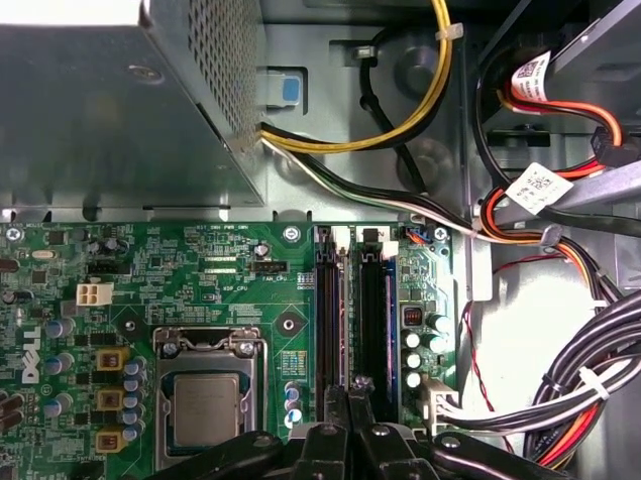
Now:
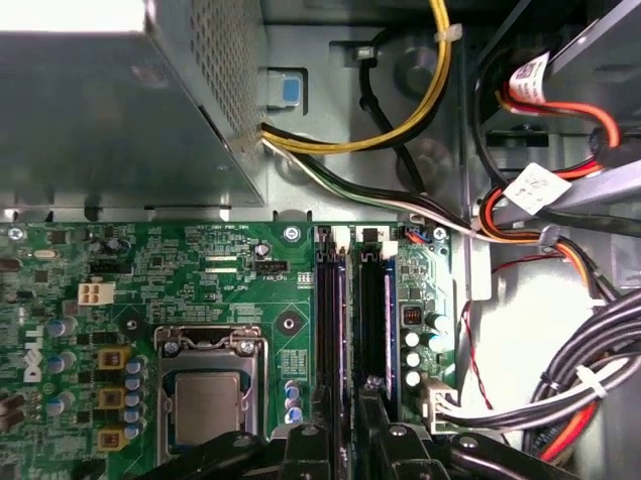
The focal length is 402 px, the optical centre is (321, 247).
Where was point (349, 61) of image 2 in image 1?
[349, 60]
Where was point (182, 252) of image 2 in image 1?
[181, 252]
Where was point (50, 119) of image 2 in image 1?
[46, 117]
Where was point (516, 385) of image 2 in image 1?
[518, 387]
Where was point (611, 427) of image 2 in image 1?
[613, 428]
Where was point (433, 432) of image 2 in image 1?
[434, 433]
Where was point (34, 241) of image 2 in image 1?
[32, 241]
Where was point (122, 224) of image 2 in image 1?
[121, 224]
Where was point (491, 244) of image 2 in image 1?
[492, 244]
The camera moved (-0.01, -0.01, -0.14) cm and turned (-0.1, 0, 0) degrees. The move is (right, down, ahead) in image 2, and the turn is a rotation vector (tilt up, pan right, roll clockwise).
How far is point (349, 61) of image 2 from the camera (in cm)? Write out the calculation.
Same point in image 1: (349, 60)
Lens distortion: small
Corrected for the turn = (349, 60) rotated by (0.1, 0, 0) degrees = (349, 59)
Parallax in y = 59 - 61 = -2 px, too small to triangulate
Depth ~ 21.4 cm
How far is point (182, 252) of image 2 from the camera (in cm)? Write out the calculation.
Same point in image 1: (181, 252)
Lens distortion: small
Corrected for the turn = (181, 252) rotated by (0.1, 0, 0) degrees = (181, 251)
Parallax in x = 181 - 182 = -1 px, too small to triangulate
Depth ~ 19.4 cm
